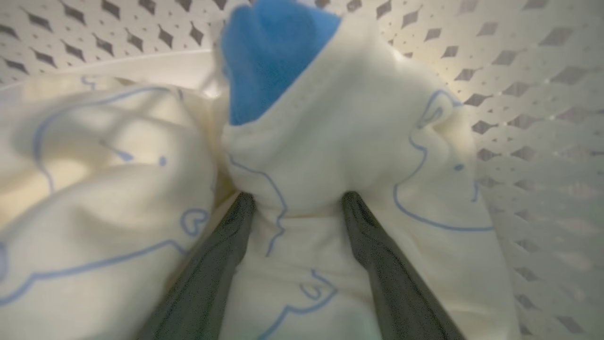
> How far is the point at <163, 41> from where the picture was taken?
10.2 centimeters.
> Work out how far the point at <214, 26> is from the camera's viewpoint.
10.6 centimeters.
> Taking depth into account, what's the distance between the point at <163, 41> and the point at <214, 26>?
2.4 centimeters.
